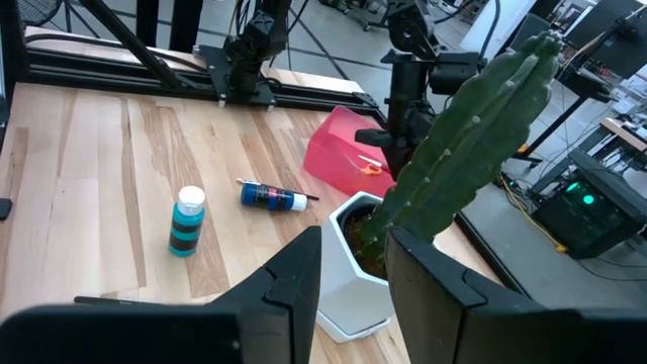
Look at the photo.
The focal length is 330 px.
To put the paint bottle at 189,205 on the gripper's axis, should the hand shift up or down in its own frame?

Down

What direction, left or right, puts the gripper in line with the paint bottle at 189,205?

Left

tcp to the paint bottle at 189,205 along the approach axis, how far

9.1 inches

